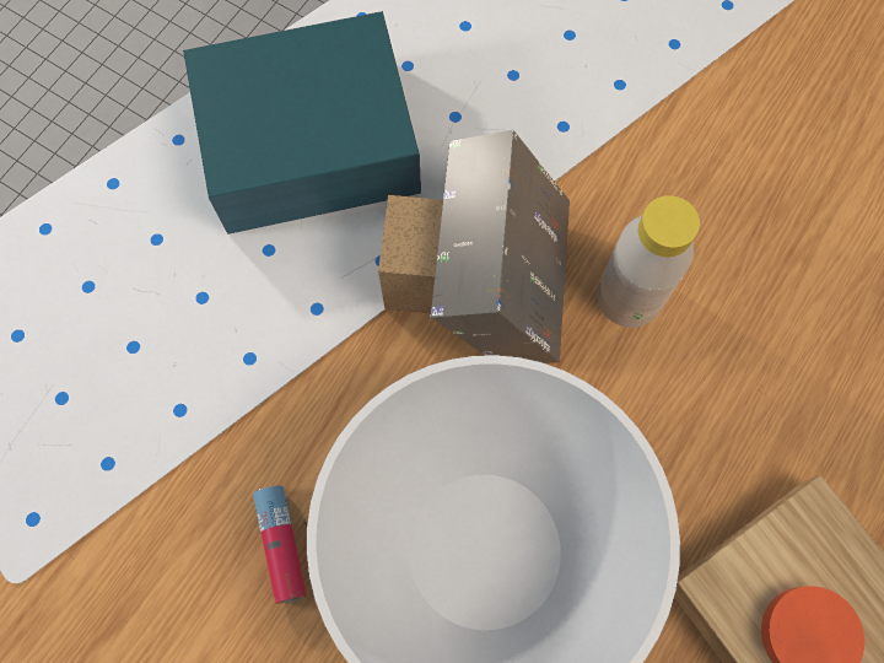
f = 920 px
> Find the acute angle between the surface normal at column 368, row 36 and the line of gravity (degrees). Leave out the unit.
0
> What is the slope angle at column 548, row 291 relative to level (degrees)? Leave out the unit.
62
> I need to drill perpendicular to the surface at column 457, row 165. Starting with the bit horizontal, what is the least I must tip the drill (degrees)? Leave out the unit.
62
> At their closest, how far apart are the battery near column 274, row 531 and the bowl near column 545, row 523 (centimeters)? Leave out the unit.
4.4
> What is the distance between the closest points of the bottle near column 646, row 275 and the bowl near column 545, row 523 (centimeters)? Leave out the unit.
7.6
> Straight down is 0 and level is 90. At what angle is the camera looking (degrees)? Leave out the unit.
18
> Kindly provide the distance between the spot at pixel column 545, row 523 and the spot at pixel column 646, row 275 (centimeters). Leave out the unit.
15.7
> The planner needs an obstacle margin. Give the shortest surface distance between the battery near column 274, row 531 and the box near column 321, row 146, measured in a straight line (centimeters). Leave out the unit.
17.2
